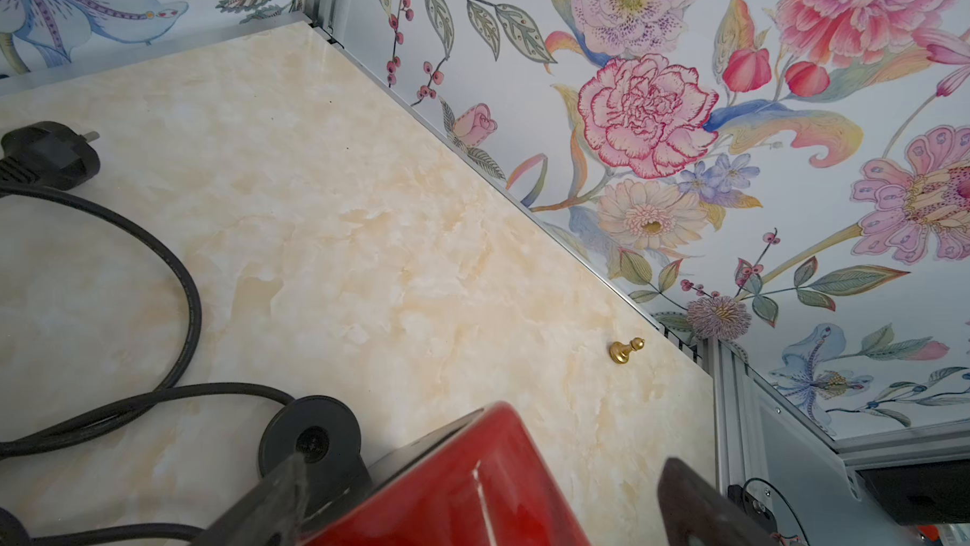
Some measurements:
how far to strafe and how far to raise or lower to aim at the plug
Report lengths in meters. Roughly is fine. -> Left 0.27 m; up 0.05 m
Along the approach direction, how far must the gripper still advance to reach the plug (meters)? Roughly is fine. -> About 0.17 m
